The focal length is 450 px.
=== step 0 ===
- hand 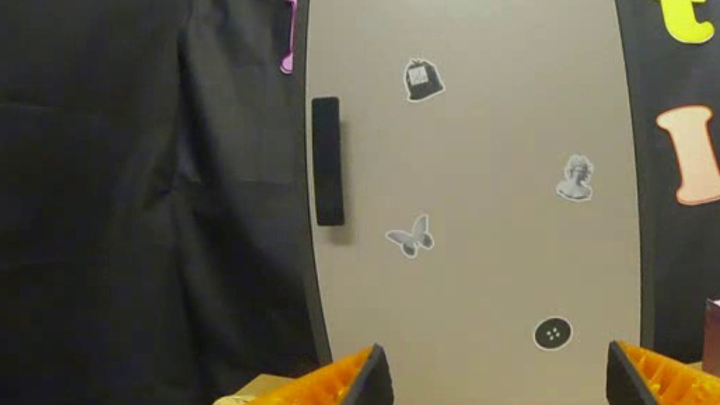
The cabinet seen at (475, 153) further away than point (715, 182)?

Nope.

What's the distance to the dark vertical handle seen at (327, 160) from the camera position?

0.470 m.

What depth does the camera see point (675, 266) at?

0.993 m.

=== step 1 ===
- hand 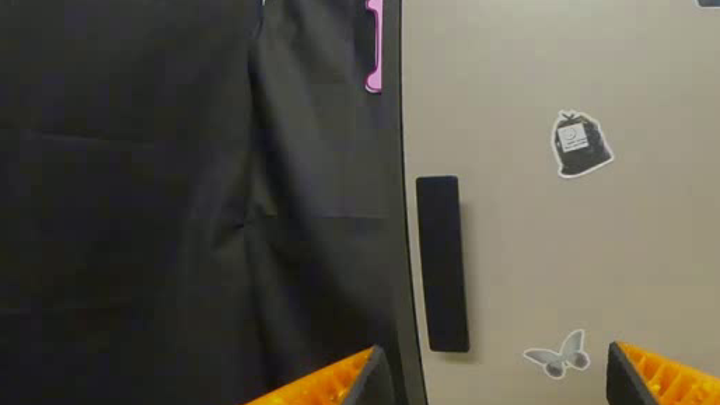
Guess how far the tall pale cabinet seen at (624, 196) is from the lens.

0.267 m.

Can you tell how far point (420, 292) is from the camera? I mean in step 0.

0.465 m.

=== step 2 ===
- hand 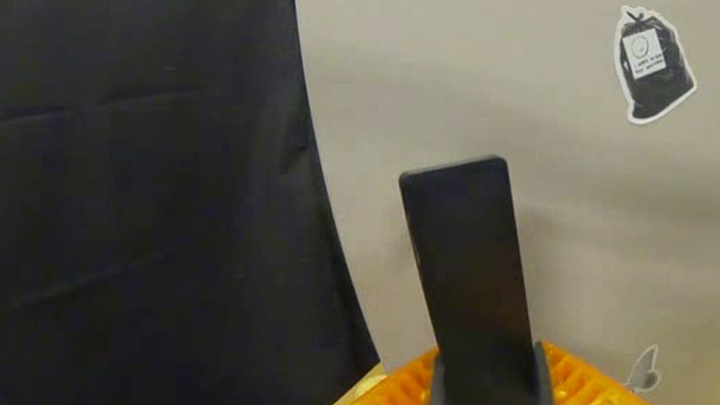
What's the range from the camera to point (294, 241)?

1.138 m.

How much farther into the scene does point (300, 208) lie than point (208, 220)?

0.166 m.

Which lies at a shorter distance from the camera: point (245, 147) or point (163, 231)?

Point (163, 231).

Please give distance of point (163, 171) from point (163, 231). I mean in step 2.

0.142 m.

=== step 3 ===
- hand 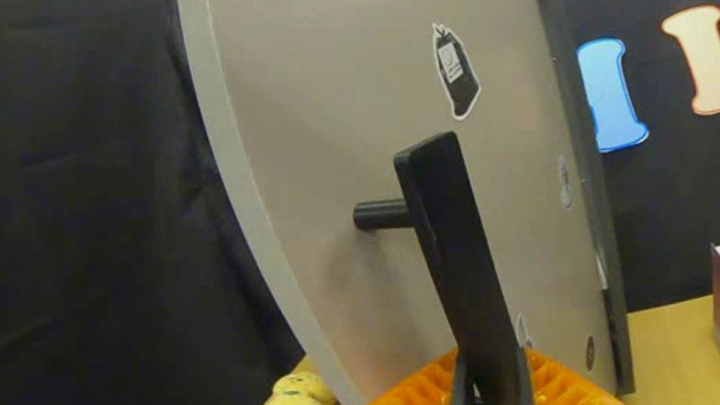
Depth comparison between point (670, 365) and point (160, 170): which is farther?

Point (160, 170).

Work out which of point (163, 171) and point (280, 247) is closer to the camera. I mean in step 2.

Point (163, 171).

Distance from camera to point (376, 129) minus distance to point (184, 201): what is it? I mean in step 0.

-0.822 m.

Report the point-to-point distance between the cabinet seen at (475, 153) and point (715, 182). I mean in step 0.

0.924 m.

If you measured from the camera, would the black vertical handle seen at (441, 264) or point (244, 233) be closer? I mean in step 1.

The black vertical handle seen at (441, 264).

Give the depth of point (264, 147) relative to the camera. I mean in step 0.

1.276 m.

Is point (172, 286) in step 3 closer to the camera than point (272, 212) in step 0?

Yep.

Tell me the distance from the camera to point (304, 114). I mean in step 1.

1.200 m.

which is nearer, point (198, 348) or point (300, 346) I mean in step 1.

Point (198, 348).

